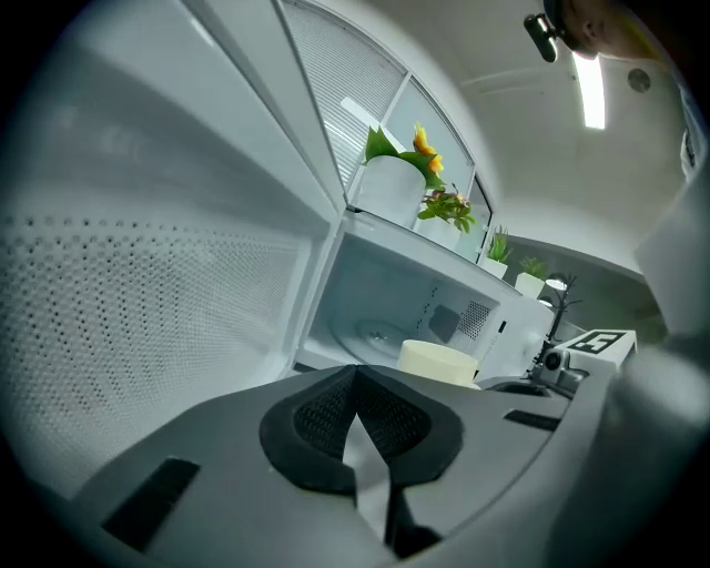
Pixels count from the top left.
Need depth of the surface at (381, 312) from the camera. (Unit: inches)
18.9
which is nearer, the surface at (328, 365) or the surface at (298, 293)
surface at (298, 293)
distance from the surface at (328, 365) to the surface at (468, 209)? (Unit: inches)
14.8
